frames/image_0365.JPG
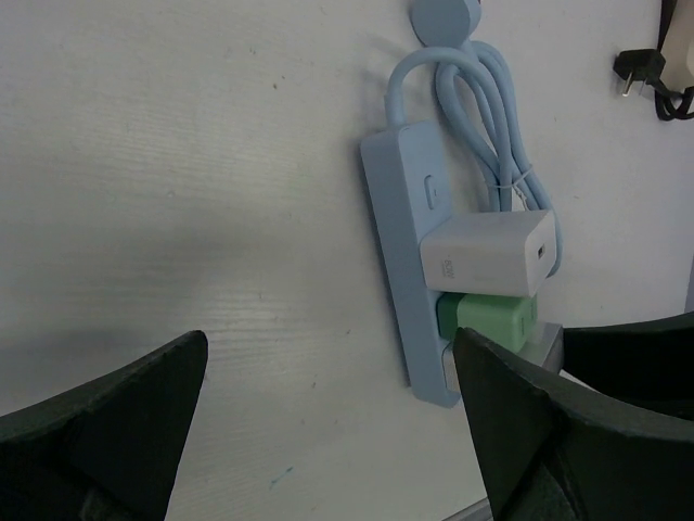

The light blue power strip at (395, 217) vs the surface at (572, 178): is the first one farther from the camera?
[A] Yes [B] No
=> B
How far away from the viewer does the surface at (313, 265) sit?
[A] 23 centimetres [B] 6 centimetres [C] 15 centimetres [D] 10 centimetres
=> A
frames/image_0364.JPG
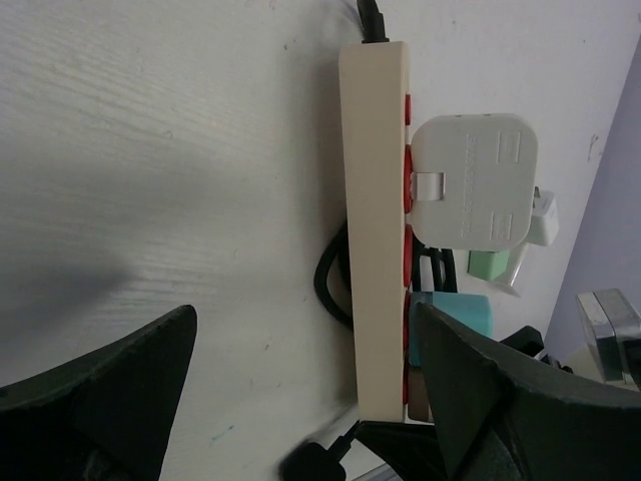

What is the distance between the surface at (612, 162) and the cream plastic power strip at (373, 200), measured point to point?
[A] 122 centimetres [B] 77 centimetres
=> B
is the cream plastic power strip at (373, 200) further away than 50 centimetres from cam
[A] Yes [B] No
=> B
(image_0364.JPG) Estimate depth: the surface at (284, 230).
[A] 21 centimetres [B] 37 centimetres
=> A
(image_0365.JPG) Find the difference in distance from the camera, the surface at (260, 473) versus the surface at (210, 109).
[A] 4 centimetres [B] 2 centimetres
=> A
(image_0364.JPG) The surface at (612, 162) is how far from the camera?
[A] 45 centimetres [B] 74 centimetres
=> B
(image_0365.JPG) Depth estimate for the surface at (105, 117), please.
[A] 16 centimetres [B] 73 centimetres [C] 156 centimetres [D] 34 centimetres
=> A
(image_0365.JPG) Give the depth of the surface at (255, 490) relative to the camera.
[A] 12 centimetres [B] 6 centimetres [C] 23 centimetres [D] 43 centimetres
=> C
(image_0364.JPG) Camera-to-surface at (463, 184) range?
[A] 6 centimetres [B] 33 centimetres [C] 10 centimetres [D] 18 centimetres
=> D
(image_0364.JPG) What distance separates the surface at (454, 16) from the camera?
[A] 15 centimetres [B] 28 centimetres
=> B
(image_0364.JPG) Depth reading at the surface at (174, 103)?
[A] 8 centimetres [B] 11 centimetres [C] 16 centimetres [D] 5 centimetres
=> C
